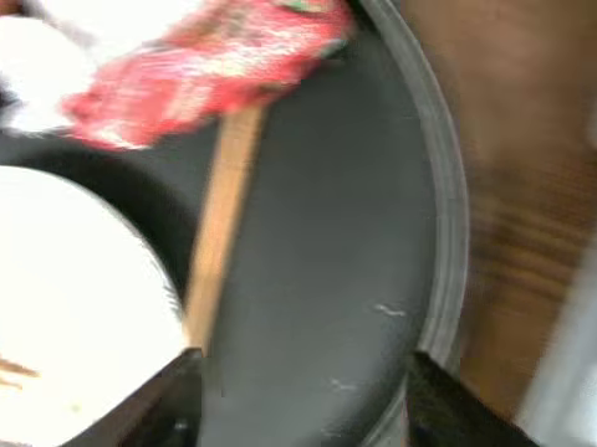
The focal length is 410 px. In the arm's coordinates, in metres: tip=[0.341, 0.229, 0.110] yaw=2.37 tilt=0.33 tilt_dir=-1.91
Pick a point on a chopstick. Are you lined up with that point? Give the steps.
Chopstick: pixel (219, 212)
Spot straight below the gripper: (331, 261)
Gap right in the image ≈ -0.058 m
Gap up in the image ≈ 0.024 m
Image right, in the arm's axes = (cos(yaw), sin(yaw)) = (cos(2.37), sin(2.37)) = (-0.717, 0.697)
Image up, in the arm's axes = (-sin(yaw), cos(yaw)) = (-0.697, -0.717)
Move = gap right × image right + gap up × image up = -0.058 × (-0.717, 0.697) + 0.024 × (-0.697, -0.717) = (0.025, -0.058) m
Target = tip + move = (0.341, 0.229) + (0.025, -0.058) = (0.366, 0.171) m
Length of the move = √(0.025² + (-0.058)²) = 0.063 m
Lined up (within 0.02 m)? 0.063 ≥ 0.02, so no
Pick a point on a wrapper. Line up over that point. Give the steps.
Wrapper: pixel (202, 68)
Spot straight below the gripper: (331, 261)
Gap right in the image ≈ -0.059 m
Gap up in the image ≈ 0.093 m
Image right, in the arm's axes = (cos(yaw), sin(yaw)) = (cos(2.37), sin(2.37)) = (-0.717, 0.697)
Image up, in the arm's axes = (-sin(yaw), cos(yaw)) = (-0.697, -0.717)
Move = gap right × image right + gap up × image up = -0.059 × (-0.717, 0.697) + 0.093 × (-0.697, -0.717) = (-0.023, -0.108) m
Target = tip + move = (0.341, 0.229) + (-0.023, -0.108) = (0.318, 0.121) m
Length of the move = √((-0.023)² + (-0.108)²) = 0.110 m
Lined up to begin with (within 0.02 m)? 0.110 ≥ 0.02, so no
